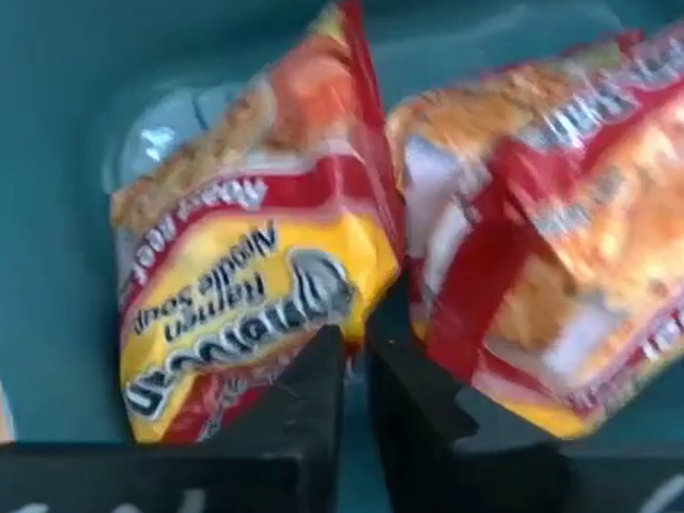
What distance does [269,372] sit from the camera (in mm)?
124

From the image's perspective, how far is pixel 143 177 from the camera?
157mm

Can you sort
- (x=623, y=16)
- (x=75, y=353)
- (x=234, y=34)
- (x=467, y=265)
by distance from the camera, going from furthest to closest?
(x=623, y=16) → (x=234, y=34) → (x=75, y=353) → (x=467, y=265)

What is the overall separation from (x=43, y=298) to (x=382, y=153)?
0.11 m

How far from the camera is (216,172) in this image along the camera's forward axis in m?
0.14

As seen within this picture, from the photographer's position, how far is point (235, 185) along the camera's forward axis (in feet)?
0.43

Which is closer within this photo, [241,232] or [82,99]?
[241,232]

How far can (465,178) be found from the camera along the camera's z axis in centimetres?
11.3

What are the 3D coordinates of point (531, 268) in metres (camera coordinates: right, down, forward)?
(0.041, 0.003, 0.106)

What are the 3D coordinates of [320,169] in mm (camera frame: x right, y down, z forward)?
(-6, -23, 126)

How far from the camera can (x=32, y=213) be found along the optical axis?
13.6 centimetres

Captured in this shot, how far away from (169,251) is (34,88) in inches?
2.32

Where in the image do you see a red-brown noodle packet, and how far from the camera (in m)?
[244, 287], 0.125 m

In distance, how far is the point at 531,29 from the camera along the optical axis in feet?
0.66

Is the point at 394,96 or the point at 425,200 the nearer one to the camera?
the point at 425,200

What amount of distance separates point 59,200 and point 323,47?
99mm

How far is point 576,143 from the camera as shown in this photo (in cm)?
10.6

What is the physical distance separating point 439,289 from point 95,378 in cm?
11.2
